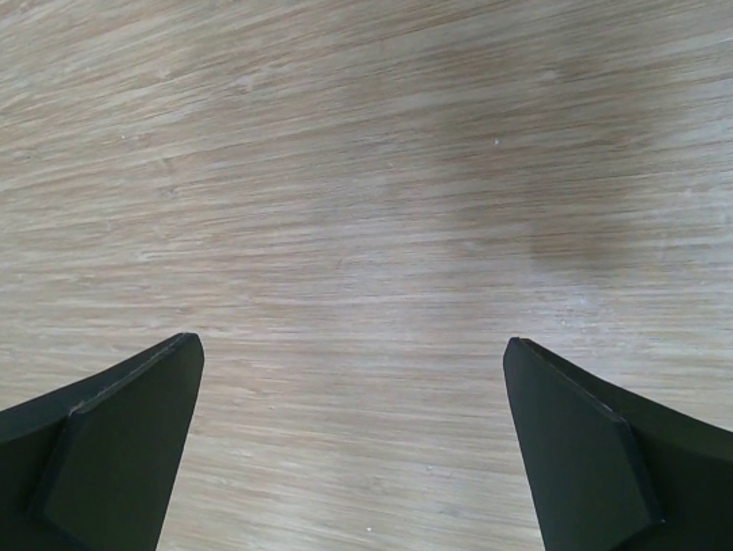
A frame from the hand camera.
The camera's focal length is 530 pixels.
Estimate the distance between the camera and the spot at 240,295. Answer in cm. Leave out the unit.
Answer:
23.2
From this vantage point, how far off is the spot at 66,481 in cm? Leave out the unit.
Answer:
8.0
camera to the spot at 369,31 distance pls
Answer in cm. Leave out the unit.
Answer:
16.6
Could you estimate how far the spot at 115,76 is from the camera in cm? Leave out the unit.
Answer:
21.2
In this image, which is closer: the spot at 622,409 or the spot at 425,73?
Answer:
spot at 622,409
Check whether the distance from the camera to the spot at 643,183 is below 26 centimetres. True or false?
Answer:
true
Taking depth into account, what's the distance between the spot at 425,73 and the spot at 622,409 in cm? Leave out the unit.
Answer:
11.6
